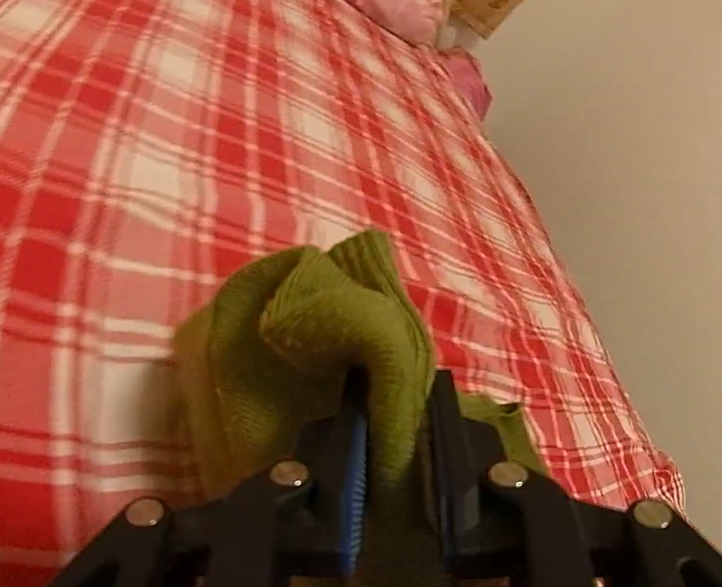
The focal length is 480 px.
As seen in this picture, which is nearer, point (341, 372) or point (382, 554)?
point (382, 554)

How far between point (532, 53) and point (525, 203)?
125.2 centimetres

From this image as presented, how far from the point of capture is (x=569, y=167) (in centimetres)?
174.5

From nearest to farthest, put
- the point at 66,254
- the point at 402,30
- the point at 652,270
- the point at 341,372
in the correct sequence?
the point at 341,372 < the point at 66,254 < the point at 402,30 < the point at 652,270

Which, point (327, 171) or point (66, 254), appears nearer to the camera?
point (66, 254)

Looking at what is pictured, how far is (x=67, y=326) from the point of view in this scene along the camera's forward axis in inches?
7.73

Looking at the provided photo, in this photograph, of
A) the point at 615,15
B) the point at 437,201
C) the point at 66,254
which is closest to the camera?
the point at 66,254

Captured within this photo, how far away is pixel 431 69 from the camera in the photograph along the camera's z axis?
1057 millimetres

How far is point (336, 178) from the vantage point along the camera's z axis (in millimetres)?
440

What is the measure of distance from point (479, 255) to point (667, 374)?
1176 mm

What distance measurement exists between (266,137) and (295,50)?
23.6 centimetres

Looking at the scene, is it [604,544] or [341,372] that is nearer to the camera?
[604,544]

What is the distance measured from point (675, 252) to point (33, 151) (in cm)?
169.0

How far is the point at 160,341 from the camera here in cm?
23.0

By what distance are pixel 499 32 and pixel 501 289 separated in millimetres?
1534

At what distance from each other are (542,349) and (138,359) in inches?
17.36

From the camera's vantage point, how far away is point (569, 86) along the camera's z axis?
5.816ft

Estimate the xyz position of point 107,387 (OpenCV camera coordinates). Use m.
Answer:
(-0.120, 0.045, 0.197)

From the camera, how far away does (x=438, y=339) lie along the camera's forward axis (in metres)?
0.40

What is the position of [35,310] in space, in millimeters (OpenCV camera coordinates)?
(-156, 11, 187)

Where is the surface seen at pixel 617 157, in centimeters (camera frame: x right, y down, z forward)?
(98.9, -51.9, 157.7)

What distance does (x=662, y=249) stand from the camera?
1384 mm

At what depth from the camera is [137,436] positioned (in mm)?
195
